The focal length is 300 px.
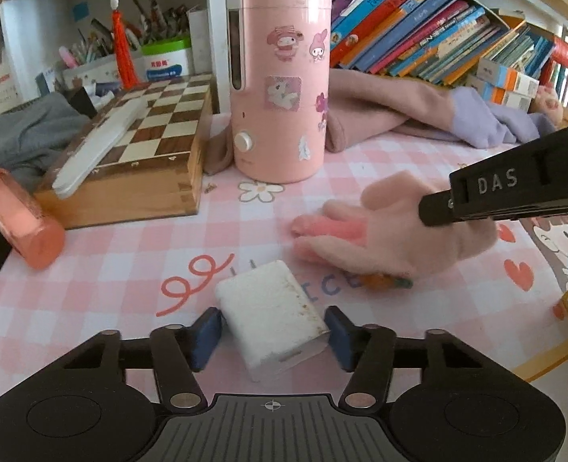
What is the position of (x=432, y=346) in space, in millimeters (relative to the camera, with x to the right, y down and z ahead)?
(47, 35, 80)

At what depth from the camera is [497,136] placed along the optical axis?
0.347 metres

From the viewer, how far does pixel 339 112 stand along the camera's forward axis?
0.302 m

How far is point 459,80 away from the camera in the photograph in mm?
418

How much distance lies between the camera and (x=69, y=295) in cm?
16.7

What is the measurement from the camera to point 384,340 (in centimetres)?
8.7

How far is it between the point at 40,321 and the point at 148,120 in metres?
0.207

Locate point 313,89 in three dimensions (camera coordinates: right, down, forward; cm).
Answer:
(2.3, -10.7, 20.7)

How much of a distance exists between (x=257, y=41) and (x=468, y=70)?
0.438m

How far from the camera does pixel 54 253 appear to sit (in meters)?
0.183

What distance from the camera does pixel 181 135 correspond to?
22.9 cm

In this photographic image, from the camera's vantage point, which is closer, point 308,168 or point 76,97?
point 308,168

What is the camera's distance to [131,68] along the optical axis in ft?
1.055

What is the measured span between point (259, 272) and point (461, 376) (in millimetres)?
113

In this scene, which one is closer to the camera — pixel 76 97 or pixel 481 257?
pixel 481 257

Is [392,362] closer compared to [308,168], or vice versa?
[392,362]

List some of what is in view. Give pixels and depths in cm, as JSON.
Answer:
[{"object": "white charger block", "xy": [273, 317], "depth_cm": 13.7}, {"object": "pink bottle", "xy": [17, 221], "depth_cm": 15.8}, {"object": "wooden chessboard box", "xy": [145, 137], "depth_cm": 23.1}, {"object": "fluffy pink glove", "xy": [373, 237], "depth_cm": 17.0}, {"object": "pink stickered cylinder", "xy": [279, 85], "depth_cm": 19.7}, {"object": "pink checked tablecloth", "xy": [113, 269], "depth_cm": 18.6}]

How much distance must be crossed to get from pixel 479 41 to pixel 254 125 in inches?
18.81
